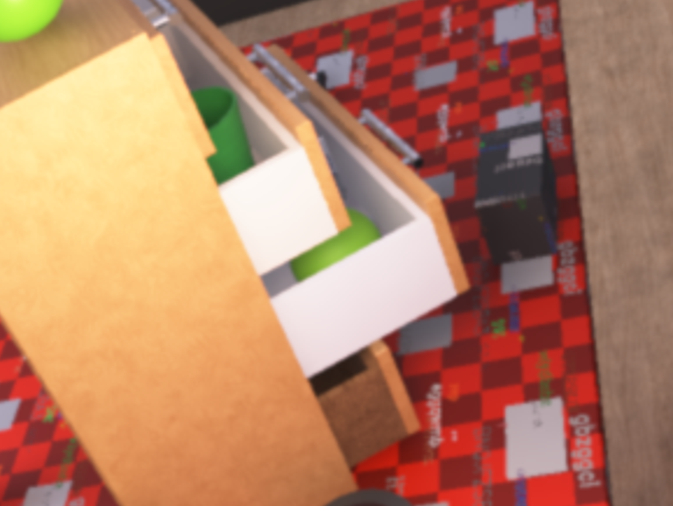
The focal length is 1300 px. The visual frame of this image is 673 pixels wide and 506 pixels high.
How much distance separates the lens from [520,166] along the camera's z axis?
129.4 cm

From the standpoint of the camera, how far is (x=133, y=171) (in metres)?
0.908

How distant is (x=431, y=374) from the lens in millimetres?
1215

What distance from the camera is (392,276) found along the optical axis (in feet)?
3.477

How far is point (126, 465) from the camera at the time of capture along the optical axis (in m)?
1.021

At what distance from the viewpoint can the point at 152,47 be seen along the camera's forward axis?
2.918ft

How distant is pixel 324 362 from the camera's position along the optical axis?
107.3 centimetres

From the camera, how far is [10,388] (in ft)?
4.650

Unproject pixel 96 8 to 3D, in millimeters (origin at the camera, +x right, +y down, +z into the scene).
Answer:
(-171, -174, 930)

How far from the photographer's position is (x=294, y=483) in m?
1.098
